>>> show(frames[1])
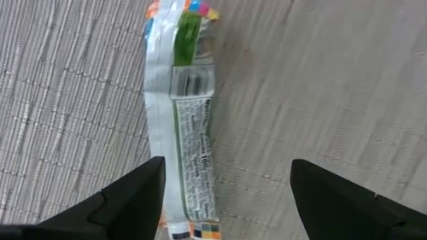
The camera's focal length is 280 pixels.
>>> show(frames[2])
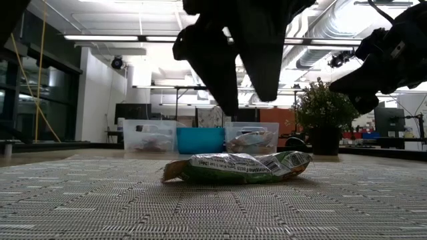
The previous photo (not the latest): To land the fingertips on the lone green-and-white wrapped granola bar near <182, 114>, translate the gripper 2 cm left, 1 cm up and 5 cm forward.
